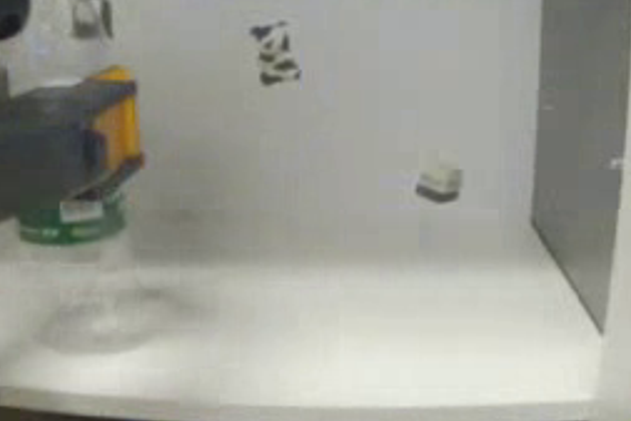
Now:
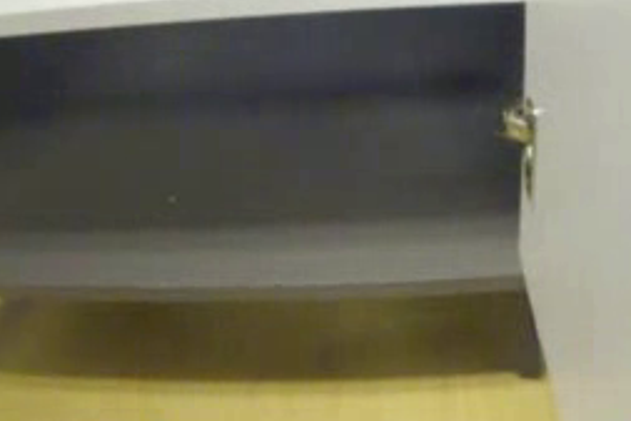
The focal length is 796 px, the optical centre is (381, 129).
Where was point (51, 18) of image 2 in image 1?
[49, 404]
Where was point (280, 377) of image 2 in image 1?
out of view
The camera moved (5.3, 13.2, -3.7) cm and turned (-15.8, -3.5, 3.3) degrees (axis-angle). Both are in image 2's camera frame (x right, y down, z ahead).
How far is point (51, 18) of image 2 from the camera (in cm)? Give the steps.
Same point in image 1: (49, 404)
Lens distortion: too large to triangulate
Depth by eye ≈ 42.2 cm
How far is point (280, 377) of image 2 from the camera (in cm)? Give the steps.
Same point in image 1: out of view, so can't triangulate
Depth by eye ≈ 57.0 cm
